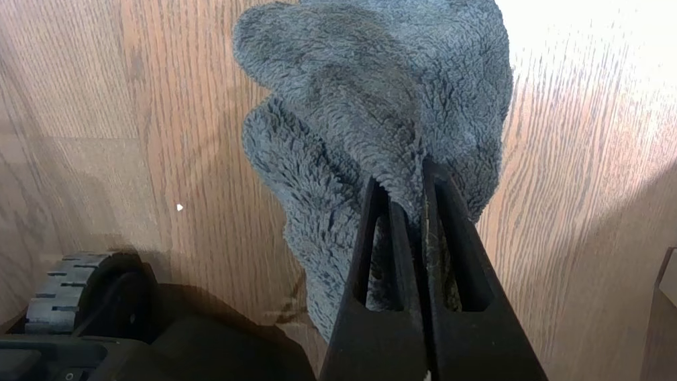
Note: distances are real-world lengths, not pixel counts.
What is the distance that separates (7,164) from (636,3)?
690 millimetres

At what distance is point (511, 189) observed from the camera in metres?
0.474

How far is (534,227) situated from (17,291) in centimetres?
66.4

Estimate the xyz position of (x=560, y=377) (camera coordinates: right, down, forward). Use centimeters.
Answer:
(31.6, 26.7, 58.9)

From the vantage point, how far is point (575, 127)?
0.440 m

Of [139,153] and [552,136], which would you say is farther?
[139,153]

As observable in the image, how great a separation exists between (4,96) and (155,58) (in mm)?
177

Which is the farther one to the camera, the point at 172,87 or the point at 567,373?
the point at 567,373

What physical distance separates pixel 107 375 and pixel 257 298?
225mm

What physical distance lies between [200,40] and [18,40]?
0.187 metres

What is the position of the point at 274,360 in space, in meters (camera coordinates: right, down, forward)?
(-0.079, 0.211, 0.544)

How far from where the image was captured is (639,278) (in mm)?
510

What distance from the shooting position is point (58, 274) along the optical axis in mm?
461

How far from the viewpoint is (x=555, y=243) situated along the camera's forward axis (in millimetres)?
499

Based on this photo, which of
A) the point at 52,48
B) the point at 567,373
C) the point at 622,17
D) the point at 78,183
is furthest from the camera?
the point at 567,373

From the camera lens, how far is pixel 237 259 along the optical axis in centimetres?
53.9

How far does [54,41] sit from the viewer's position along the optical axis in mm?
453

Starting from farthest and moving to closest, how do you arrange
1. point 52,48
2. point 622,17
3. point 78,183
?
point 78,183, point 52,48, point 622,17

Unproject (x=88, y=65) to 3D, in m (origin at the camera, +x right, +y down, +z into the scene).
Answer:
(-0.255, -0.129, 0.460)

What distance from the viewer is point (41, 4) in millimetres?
439

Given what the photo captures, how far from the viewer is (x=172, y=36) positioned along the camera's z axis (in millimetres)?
439

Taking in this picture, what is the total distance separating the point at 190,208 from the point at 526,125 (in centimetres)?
38.8
